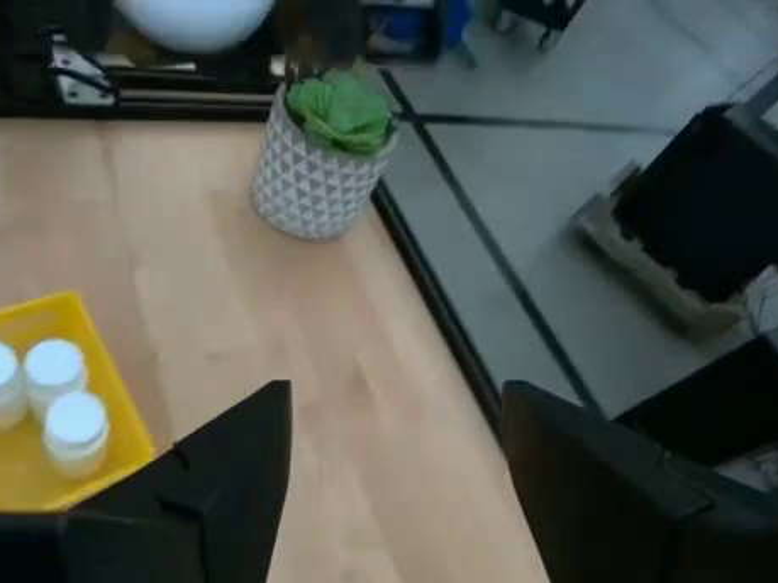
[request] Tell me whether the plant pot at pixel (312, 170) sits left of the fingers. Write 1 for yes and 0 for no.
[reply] 1
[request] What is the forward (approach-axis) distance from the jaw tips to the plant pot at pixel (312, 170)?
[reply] About 44.4 cm
